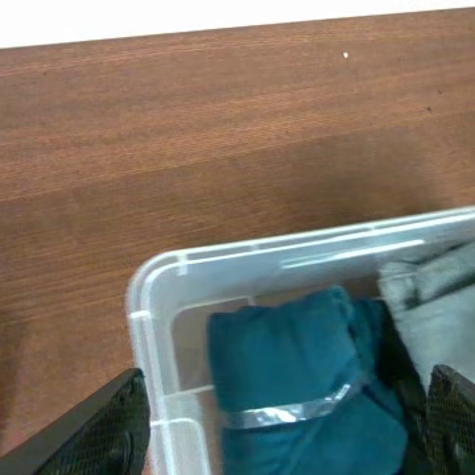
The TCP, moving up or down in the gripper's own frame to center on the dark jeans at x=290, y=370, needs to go 14 centimeters down.
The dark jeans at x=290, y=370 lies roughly 20 centimeters from the fingertips.
